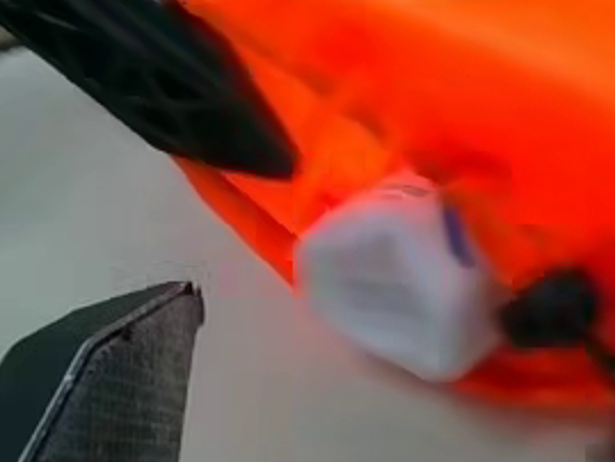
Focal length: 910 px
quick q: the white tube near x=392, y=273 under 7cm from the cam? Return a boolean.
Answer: False
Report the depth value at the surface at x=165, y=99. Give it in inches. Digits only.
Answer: 7.2
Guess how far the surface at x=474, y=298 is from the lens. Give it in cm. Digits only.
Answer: 16.1
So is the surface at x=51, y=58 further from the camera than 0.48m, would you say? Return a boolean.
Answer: False
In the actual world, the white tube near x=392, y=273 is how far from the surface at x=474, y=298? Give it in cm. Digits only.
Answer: 1.6
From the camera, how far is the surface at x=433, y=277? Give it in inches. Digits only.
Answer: 6.3
